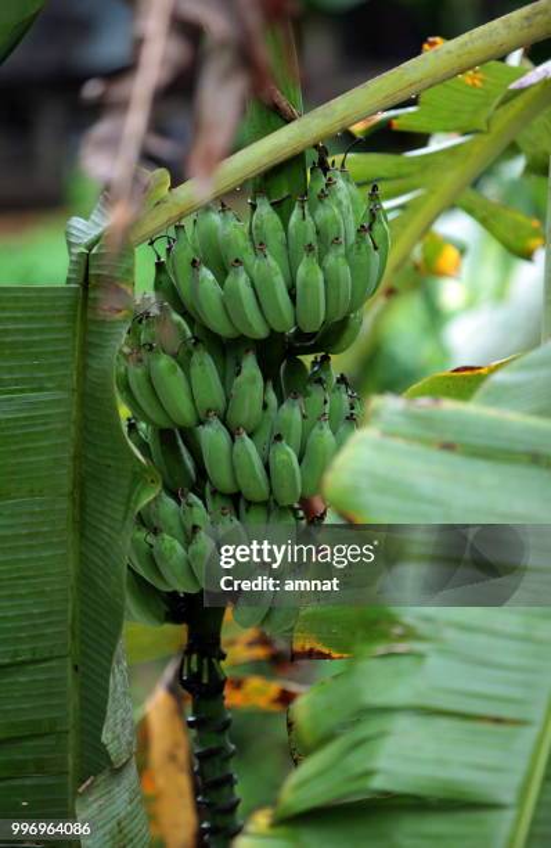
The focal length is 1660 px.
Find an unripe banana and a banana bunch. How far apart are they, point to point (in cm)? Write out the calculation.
Unripe banana: at (183, 269), depth ≈ 200.6 cm
Banana bunch: at (245, 378), depth ≈ 199.9 cm
Offset across the image ≈ 15.3 cm
Depth offset = 200.6 - 199.9 = 0.7 cm
Total distance = sqrt(offset across the image^2 + depth offset^2) = sqrt(15.3^2 + 0.7^2) = 15.3 cm
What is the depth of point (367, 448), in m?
1.65
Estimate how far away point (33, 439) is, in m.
1.95
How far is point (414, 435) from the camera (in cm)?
166.6
